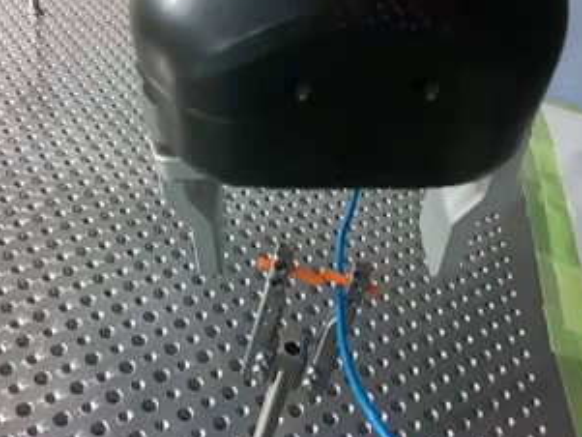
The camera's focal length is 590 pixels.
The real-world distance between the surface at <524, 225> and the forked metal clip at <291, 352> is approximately 0.386 m.
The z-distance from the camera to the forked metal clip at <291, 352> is 0.215 m.
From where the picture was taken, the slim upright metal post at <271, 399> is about 0.226 m away.
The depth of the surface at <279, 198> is 0.489 m.
